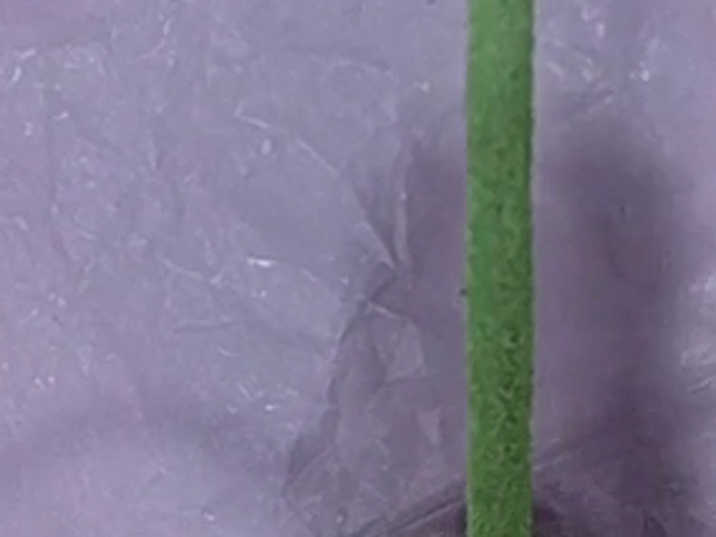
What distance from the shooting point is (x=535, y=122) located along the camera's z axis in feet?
0.305

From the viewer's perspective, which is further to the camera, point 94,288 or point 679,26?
point 94,288

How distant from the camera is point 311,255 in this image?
101mm

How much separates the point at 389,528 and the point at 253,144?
0.050 metres

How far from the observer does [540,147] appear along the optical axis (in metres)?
0.093

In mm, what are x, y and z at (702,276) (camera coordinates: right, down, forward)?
(38, 2, 91)

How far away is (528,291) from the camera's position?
9.1 cm

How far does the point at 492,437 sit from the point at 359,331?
0.066 feet

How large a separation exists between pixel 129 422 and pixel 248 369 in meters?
0.020

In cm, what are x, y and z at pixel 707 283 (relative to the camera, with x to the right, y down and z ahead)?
(3.9, 0.2, 9.1)

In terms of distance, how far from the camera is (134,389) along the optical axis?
0.362 ft

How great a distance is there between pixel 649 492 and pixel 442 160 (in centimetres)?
4.6

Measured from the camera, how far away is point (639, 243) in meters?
0.092

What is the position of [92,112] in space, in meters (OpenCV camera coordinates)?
(-0.035, -0.019, 0.106)

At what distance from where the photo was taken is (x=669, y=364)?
0.093m

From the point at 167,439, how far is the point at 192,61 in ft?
0.159

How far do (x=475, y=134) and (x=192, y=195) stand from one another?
0.036 meters

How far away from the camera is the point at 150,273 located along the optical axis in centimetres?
10.7

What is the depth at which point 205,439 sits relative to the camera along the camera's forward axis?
4.28 inches
